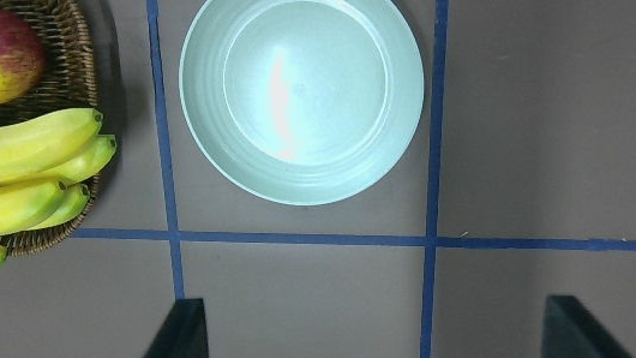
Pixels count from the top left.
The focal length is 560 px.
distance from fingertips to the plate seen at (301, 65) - 33.3 cm
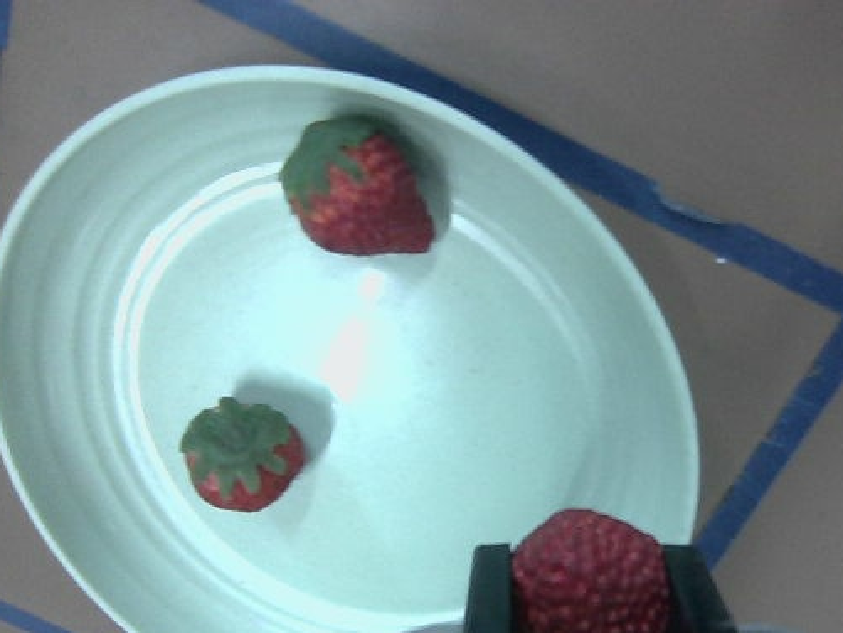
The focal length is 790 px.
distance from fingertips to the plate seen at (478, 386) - 7.9 cm
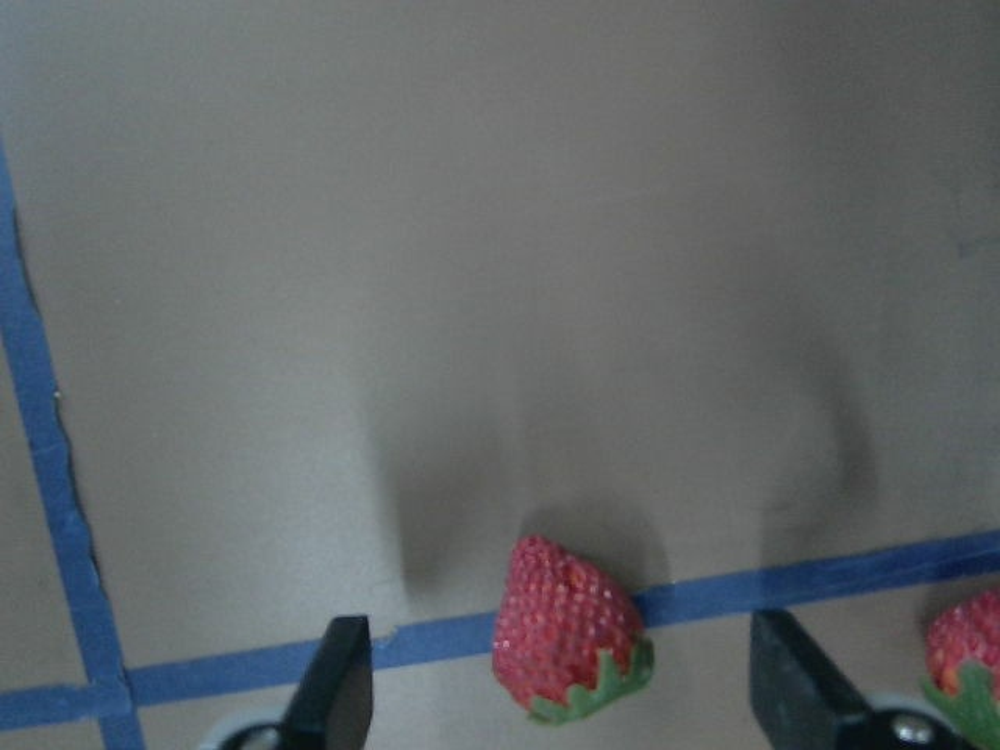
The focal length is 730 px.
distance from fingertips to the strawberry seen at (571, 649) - 2.1 cm
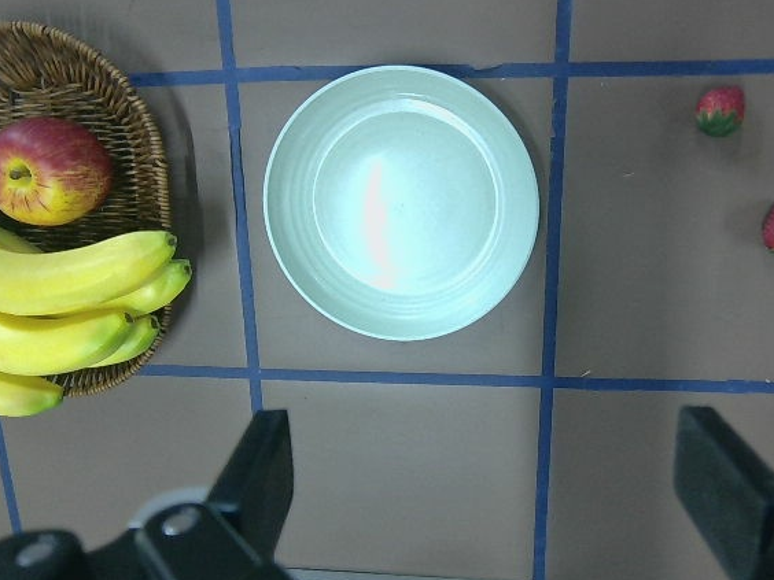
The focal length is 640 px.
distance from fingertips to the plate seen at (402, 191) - 33.1 cm
